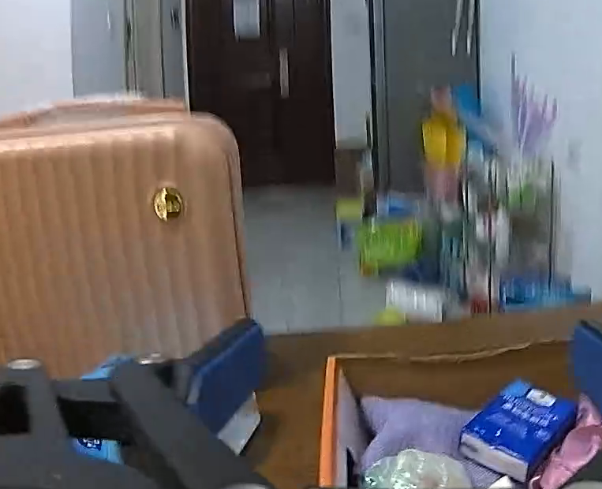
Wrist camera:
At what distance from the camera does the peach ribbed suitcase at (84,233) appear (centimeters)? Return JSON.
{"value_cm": 46.4}
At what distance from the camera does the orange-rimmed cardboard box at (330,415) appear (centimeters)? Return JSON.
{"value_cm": 35.1}
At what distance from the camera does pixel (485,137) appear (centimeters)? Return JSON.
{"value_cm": 231.7}
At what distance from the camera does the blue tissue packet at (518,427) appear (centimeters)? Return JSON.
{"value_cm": 35.2}
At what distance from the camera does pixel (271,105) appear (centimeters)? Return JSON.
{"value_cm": 464.3}
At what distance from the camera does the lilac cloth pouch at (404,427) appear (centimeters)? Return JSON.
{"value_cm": 37.8}
